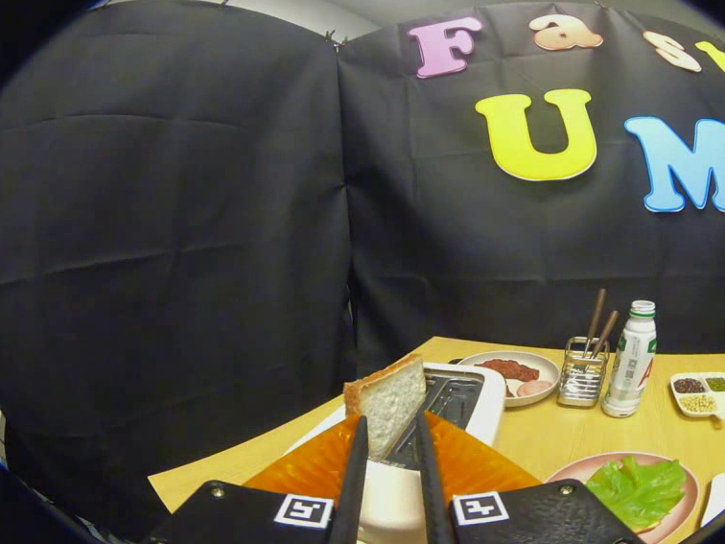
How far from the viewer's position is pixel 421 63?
0.793 m

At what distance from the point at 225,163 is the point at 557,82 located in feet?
2.978

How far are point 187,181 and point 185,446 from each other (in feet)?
2.461

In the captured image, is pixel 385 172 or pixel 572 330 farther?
pixel 385 172

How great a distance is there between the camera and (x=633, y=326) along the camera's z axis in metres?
0.294

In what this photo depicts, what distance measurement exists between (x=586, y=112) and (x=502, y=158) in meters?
0.290

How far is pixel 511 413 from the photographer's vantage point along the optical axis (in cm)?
39.4

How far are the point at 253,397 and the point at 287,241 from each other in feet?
1.621

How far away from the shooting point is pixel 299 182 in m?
0.867

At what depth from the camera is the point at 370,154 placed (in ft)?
3.006

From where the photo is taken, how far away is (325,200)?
92.9 centimetres

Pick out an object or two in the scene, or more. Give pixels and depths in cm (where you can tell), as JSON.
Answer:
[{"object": "white toaster", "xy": [464, 402], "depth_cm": 21.3}, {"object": "green leaf", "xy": [639, 489]}, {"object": "small white divided dish", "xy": [708, 393]}, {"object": "green cap", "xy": [643, 308], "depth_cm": 28.3}, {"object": "pink plate", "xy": [673, 524]}]

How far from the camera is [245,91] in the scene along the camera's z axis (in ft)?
2.370

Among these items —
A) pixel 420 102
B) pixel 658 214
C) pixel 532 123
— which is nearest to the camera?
pixel 658 214

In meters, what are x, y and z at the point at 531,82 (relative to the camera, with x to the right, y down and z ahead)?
(0.434, -0.608, 0.611)

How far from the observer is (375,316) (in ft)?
3.173

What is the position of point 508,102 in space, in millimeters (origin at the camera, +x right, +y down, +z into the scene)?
(372, -537, 661)
